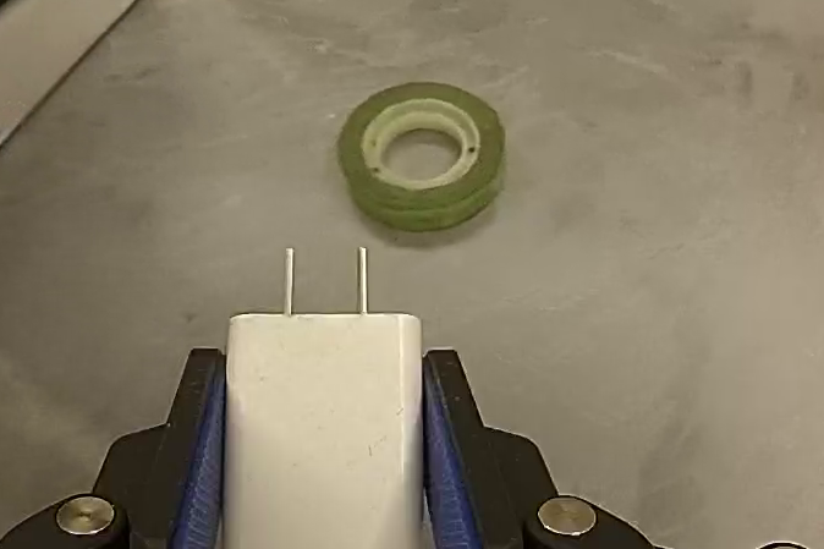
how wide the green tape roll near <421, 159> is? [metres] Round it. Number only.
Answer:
0.05
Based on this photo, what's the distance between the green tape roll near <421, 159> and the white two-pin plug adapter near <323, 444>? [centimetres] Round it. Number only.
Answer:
13
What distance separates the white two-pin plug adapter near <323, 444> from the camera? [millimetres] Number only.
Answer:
104
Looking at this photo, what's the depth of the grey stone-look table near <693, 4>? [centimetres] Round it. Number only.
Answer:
24
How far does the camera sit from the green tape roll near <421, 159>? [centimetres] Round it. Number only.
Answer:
22
